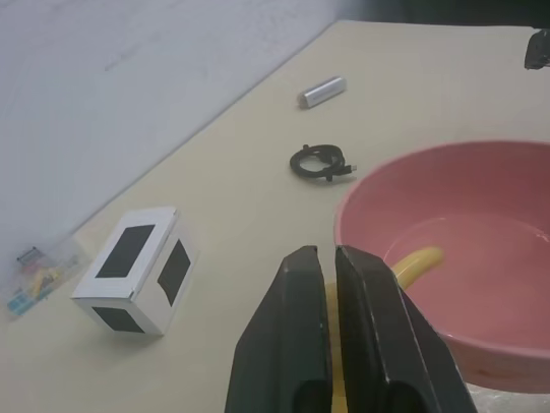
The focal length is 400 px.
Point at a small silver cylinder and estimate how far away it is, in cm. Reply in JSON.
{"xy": [321, 90], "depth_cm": 65.1}
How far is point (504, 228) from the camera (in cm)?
21.5
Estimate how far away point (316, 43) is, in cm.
85.9
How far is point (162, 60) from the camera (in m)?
0.61
